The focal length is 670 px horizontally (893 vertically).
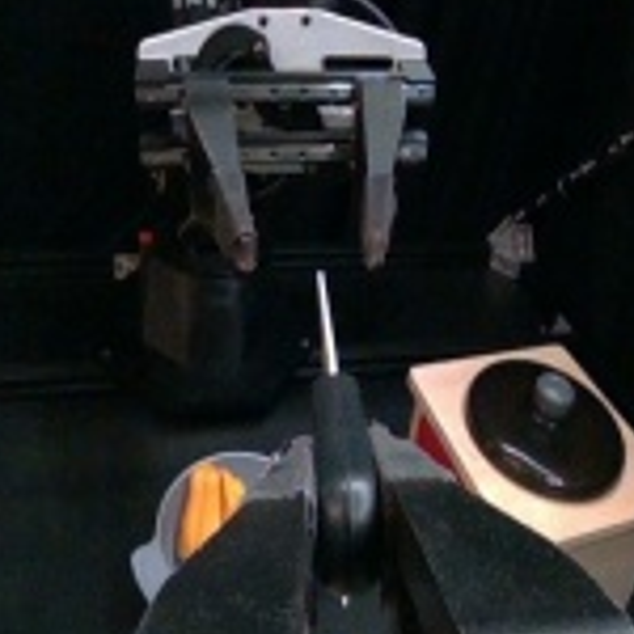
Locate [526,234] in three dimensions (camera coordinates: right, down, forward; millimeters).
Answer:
(285, -83, 914)

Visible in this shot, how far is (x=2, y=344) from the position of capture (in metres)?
0.673

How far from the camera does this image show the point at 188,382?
2.027 feet

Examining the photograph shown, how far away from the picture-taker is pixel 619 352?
75.4cm

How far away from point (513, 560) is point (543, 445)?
1.318 ft

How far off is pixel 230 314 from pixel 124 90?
0.259 meters

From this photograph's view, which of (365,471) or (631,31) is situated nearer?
(365,471)

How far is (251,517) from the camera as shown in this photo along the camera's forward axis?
0.103 metres

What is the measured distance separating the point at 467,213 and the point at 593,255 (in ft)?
0.591

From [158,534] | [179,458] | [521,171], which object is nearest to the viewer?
[158,534]

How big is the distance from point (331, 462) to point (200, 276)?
50.6 centimetres

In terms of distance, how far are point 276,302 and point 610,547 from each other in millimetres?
384

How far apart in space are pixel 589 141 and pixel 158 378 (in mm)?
555

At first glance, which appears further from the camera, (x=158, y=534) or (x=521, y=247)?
(x=521, y=247)

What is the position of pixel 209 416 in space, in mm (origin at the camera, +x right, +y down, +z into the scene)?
(-101, 70, 618)

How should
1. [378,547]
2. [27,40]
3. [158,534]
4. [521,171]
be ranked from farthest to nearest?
[521,171], [27,40], [158,534], [378,547]

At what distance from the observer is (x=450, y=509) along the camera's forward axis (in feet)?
0.335

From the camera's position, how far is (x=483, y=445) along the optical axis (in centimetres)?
46.8

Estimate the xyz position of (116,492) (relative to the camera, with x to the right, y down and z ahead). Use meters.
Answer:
(-0.169, 0.111, 0.550)

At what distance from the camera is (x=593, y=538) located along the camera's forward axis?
1.437 ft

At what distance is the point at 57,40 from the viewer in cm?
71.5

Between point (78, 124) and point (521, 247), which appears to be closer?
point (78, 124)

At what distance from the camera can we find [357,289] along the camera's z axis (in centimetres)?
82.4
